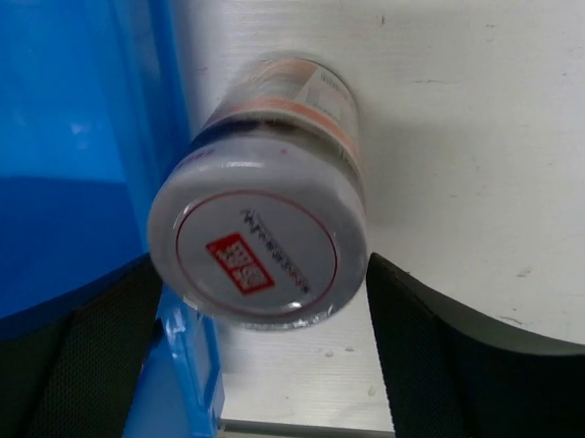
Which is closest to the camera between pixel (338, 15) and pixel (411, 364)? pixel (411, 364)
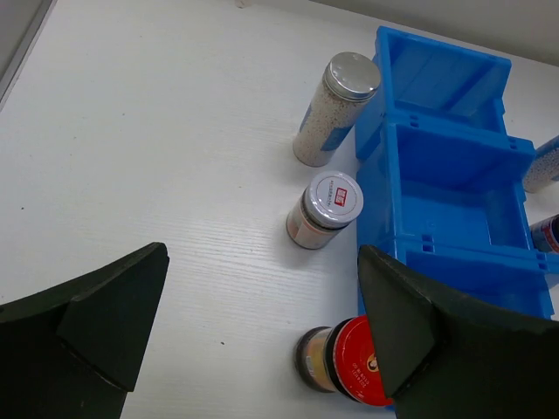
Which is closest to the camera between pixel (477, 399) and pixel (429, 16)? pixel (477, 399)
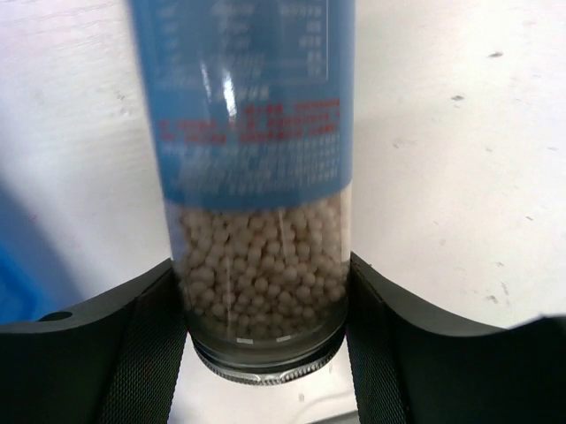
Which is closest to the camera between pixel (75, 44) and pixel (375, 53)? pixel (75, 44)
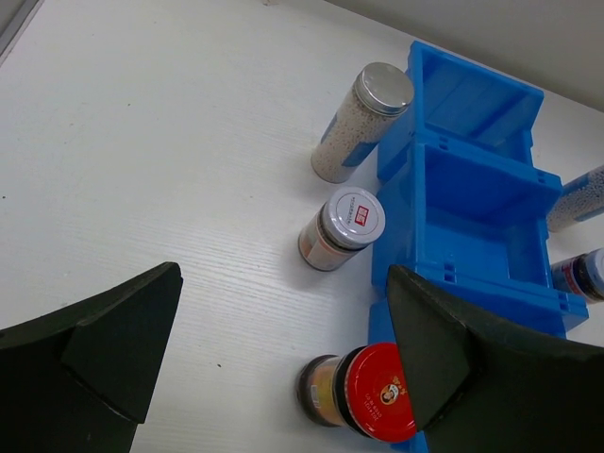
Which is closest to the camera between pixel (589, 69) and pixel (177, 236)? pixel (177, 236)
